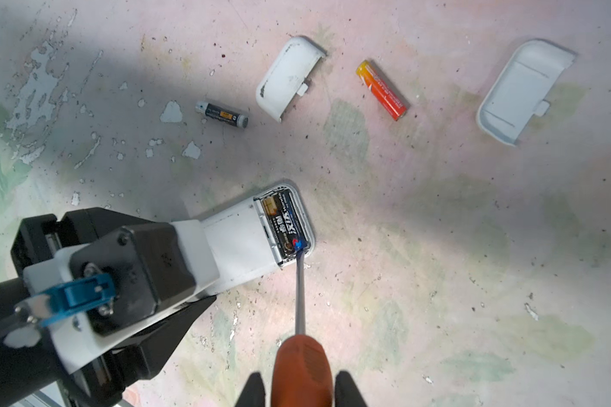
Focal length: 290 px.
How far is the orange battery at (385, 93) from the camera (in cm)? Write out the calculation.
Actual span ~ 4.3 cm
Edges: (361, 63), (402, 115)
Span in the image = sqrt((402 - 361)**2 + (115 - 63)**2) = 66 px
Depth = focal length * actual span / span in the image = 290 * 4.3 / 66 = 18.9 cm
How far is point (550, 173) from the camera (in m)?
0.183
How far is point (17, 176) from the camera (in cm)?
29.4
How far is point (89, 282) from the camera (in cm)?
9.8
